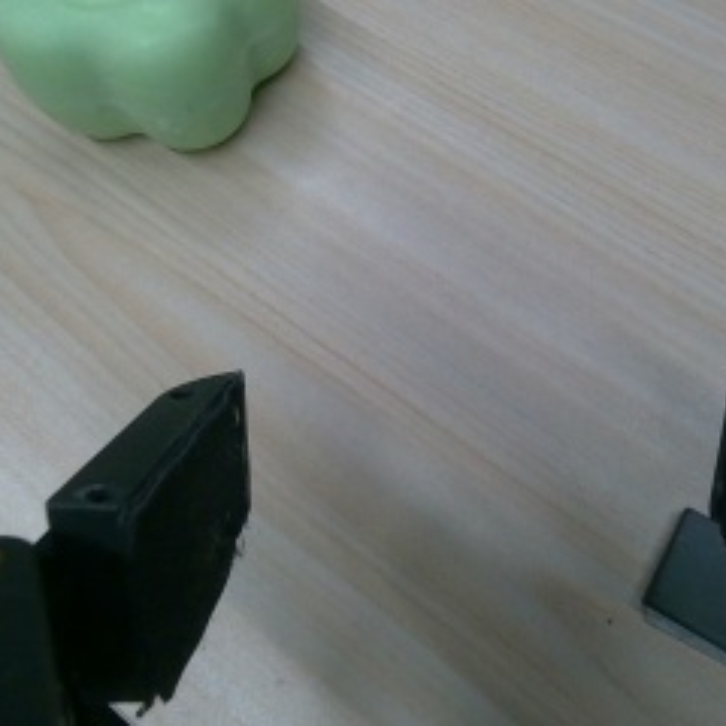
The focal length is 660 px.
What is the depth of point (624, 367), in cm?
14.0
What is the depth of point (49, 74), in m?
0.13
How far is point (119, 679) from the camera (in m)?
0.07
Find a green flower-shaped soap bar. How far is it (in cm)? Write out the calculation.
Position in the image: (131, 68)
Endpoints: (13, 75), (270, 75)
Apparent size = 270 - 13 = 257 px
Physical size ≈ 5.4 cm
Depth = focal length * physical size / apparent size = 660 * 5.4 / 257 = 13.9 cm
